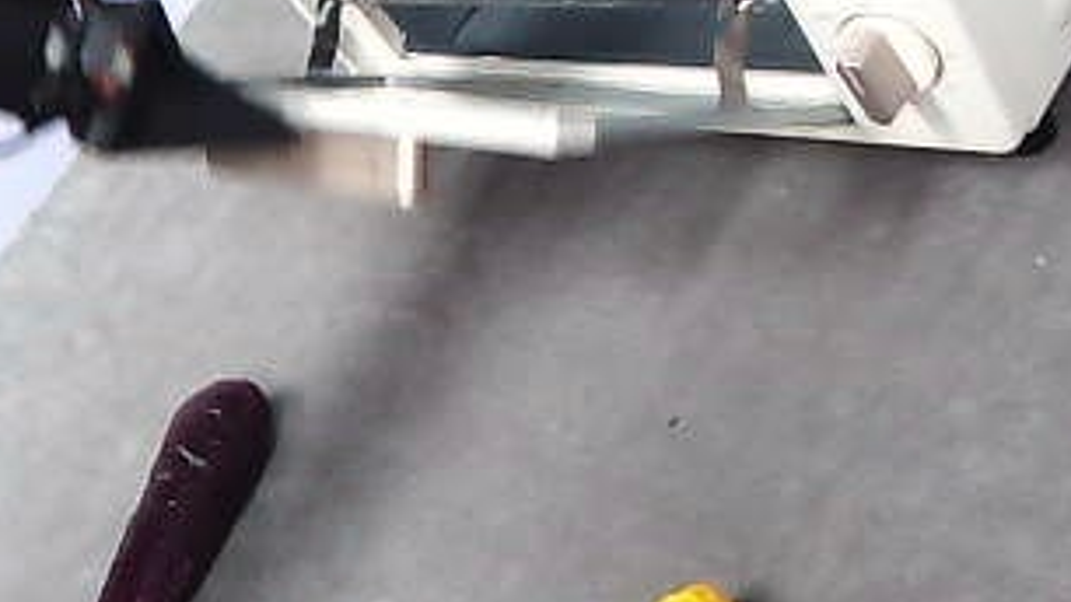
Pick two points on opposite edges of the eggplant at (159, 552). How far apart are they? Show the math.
Actual span ~ 4.0 cm
Endpoints: (124, 536), (207, 574)
Apparent span = sqrt((207 - 124)**2 + (574 - 536)**2) = 91 px
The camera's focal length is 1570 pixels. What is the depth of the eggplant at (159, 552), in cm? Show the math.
Distance = focal length * actual span / apparent span = 1570 * 4.0 / 91 = 69.0 cm
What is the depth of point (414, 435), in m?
0.682
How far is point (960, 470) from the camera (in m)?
0.522
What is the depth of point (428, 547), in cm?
63.7
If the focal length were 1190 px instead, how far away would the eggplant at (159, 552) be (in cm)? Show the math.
Distance = focal length * actual span / apparent span = 1190 * 4.0 / 91 = 52.3 cm
